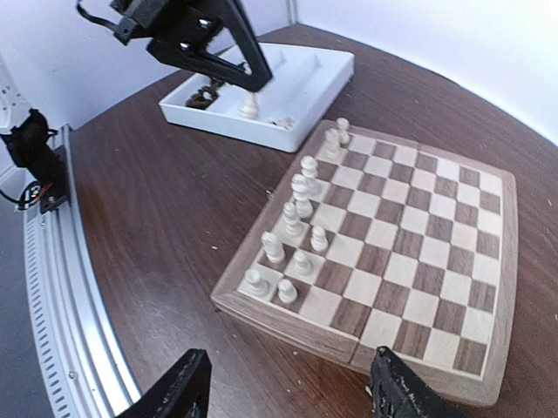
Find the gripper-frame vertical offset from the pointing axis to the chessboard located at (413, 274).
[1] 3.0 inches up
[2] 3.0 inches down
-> [2]
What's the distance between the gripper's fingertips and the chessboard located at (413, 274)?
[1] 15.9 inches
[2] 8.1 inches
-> [2]
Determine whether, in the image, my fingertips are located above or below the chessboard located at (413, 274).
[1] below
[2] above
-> [1]
